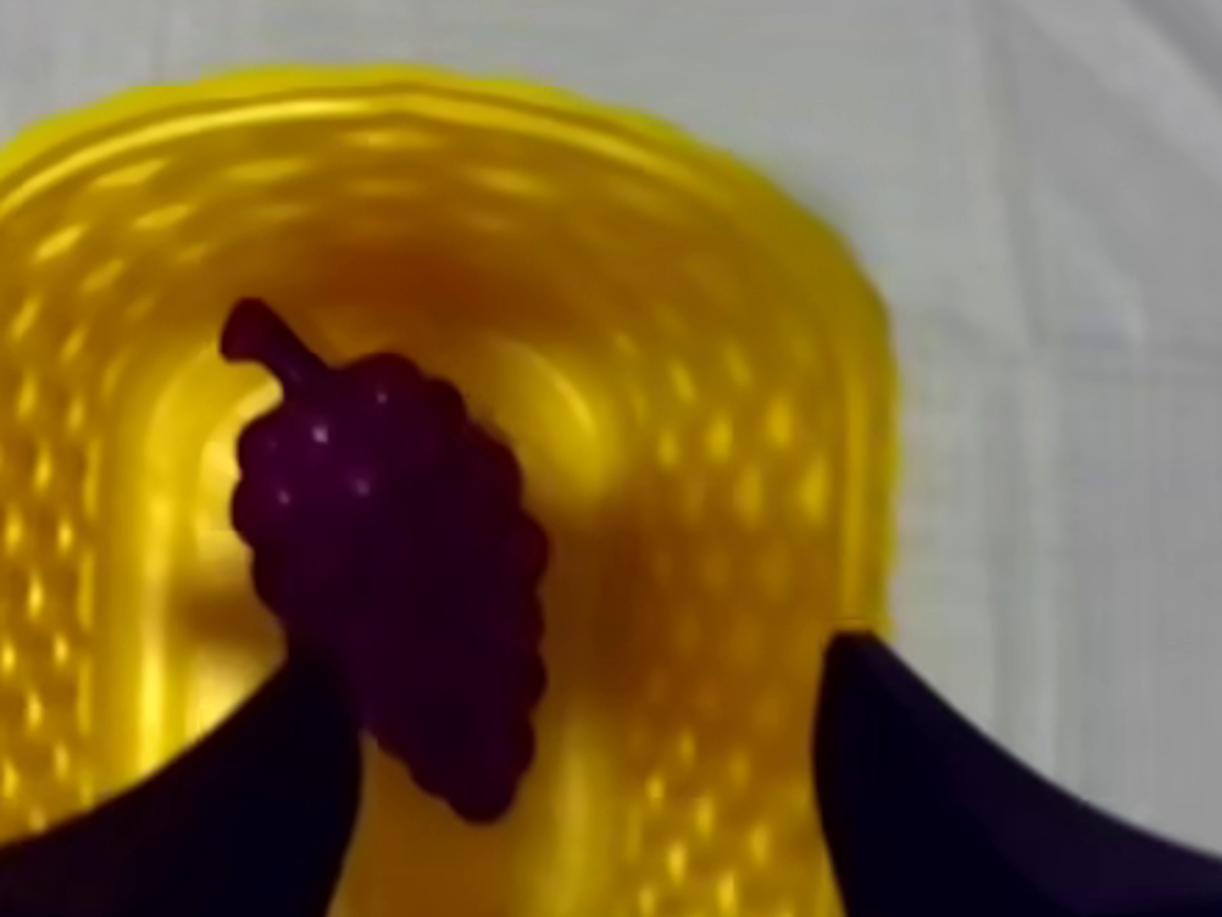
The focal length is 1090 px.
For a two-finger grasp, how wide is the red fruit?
about 61 millimeters
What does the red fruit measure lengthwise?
about 112 millimeters
